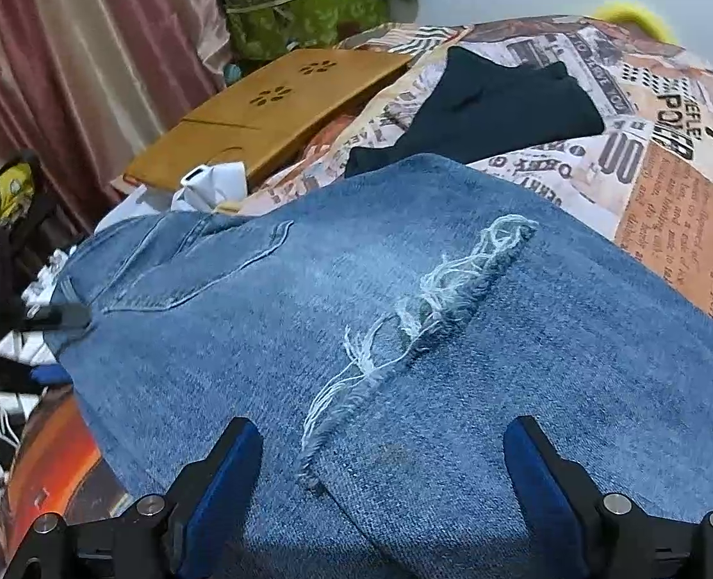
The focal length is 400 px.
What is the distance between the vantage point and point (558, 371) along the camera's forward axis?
11.9 cm

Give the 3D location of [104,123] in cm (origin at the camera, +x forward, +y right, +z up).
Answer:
(116.8, -94.4, 64.0)

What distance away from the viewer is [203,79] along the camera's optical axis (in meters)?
1.40

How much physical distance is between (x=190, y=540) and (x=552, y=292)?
139mm

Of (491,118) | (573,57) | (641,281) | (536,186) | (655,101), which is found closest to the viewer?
(641,281)

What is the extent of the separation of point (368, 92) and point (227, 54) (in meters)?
1.25

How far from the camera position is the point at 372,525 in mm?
92

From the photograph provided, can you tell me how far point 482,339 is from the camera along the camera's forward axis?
0.422 ft

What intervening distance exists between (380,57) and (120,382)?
0.76 meters

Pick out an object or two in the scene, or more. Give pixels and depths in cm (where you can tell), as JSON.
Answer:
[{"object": "wooden board", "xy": [274, 107], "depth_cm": 62.0}, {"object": "black garment", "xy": [491, 107], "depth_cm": 39.7}, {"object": "frayed leg hem", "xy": [434, 312]}]

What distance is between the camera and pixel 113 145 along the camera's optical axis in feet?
4.03

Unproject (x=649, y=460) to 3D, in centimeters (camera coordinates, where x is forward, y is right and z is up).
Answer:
(9.7, 9.9, -5.5)

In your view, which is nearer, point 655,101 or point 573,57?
point 655,101

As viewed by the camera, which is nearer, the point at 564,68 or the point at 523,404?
the point at 523,404

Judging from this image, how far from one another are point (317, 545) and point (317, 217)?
7.34 inches

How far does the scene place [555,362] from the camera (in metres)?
0.12

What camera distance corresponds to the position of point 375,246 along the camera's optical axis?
18.7 centimetres

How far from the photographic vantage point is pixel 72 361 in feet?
0.57
